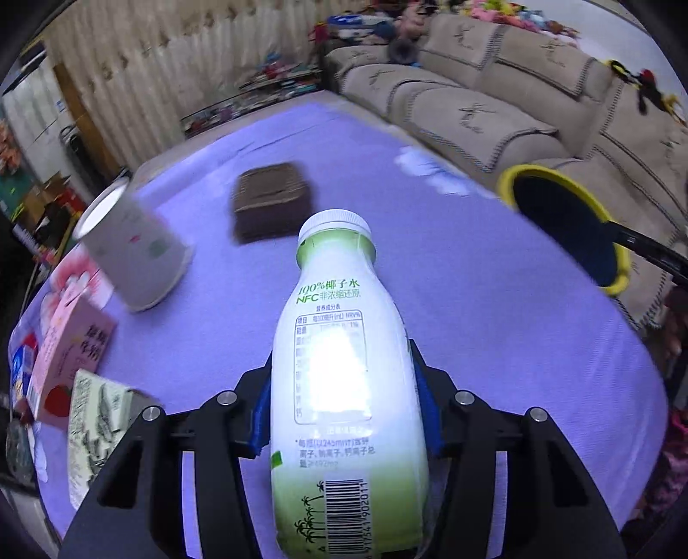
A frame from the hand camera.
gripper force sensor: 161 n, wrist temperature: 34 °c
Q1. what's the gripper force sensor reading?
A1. the gripper force sensor reads 161 n.

Q2. Can you tell how far the spot at (132, 253) is from the camera, in cm?
A2. 13.1 centimeters.

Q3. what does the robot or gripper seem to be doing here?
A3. it seems to be gripping a bottle of coconut water and moving it over the table.

Q4. Work out how far point (352, 120) is from the camera's viewpoint. Report lengths in cm.
A4. 27.0 centimeters.

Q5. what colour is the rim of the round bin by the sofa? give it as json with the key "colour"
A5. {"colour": "yellow"}

Q6. How far is the brown box at (270, 201) away from the spot at (132, 253), in cm?
A6. 10.3 centimeters.

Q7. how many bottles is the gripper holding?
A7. the gripper is holding one bottle.

Q8. Can you estimate how far the bin at (515, 175) is from the purple tablecloth at (495, 344), in cm?
A8. 29.0 centimeters.

